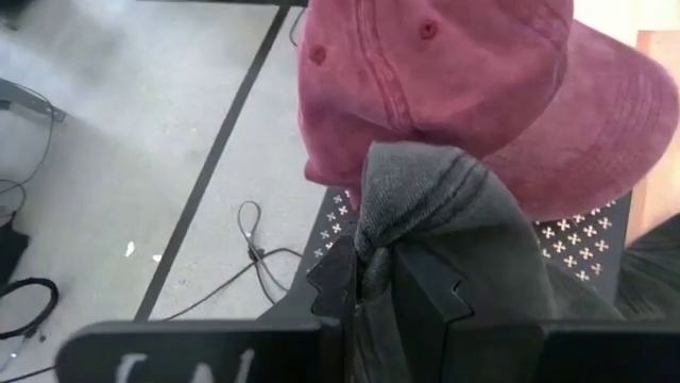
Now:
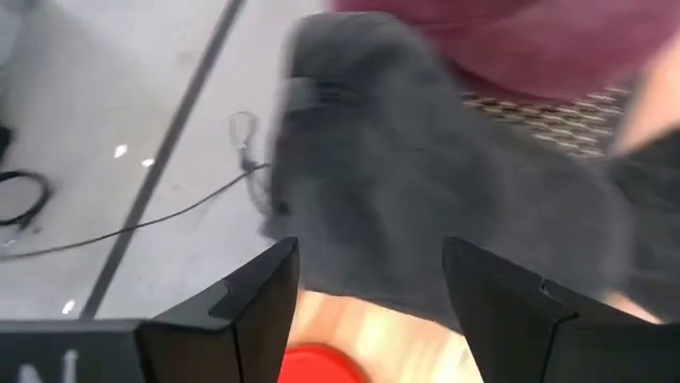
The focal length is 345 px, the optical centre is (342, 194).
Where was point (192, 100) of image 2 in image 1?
[200, 194]
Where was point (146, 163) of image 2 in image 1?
[155, 258]
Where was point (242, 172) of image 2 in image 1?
[251, 261]
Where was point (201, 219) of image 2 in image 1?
[210, 314]
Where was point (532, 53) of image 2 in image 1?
[511, 186]
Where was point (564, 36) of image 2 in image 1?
[539, 169]
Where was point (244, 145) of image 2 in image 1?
[250, 234]
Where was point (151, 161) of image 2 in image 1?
[160, 256]
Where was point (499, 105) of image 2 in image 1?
hidden
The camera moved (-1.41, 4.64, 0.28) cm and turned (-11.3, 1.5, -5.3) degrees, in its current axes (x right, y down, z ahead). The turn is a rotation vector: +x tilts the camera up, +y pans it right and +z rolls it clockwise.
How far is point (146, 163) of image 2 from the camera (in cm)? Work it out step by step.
Same point in image 1: (155, 258)
Lens distortion: small
With the camera's turn undone = (155, 258) rotated by (11.3, -1.5, 5.3) degrees = (143, 172)
Parallax in y = 172 - 163 = 9 px, too small to triangulate
Depth by eye ≈ 150.4 cm
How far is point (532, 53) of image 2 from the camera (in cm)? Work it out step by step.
Same point in image 1: (511, 186)
Lens distortion: small
With the camera's turn undone = (511, 186) rotated by (11.3, -1.5, 5.3) degrees = (506, 133)
Parallax in y = 133 - 53 = 80 px
Pixels from centre = 133 - 194 = -61 px
Depth = (focal length × move down - pixels from centre × move ahead) / parallax = (345 × 4.64 - (-61) × 0.28) / 80 = (1600.8 - (-17.08)) / 80 = 1617.88 / 80 = 20.2 cm
